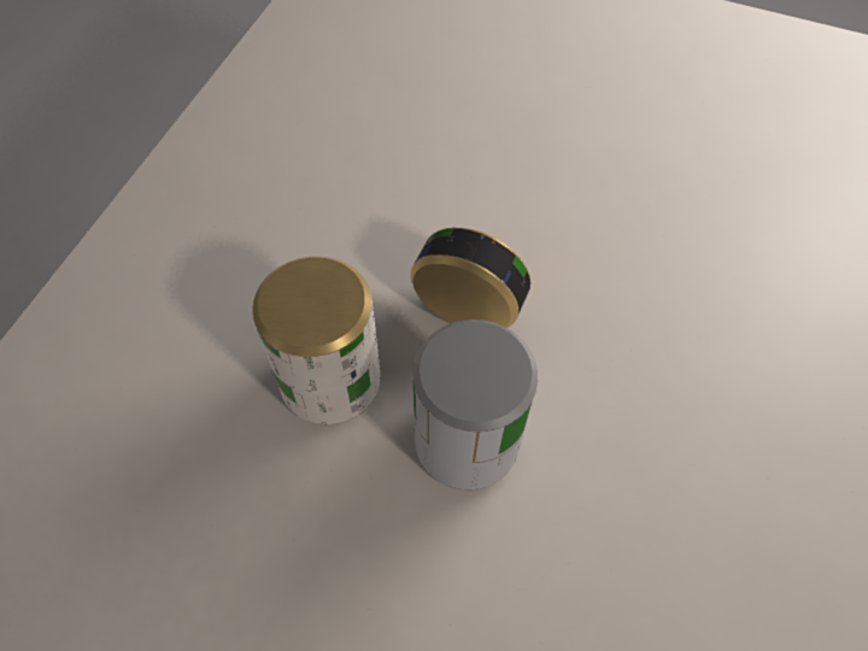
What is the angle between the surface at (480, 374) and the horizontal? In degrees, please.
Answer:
0°
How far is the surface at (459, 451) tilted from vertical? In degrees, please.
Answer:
0°
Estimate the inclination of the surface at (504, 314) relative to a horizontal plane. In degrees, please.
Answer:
90°
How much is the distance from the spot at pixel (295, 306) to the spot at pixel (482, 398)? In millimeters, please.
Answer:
128 mm
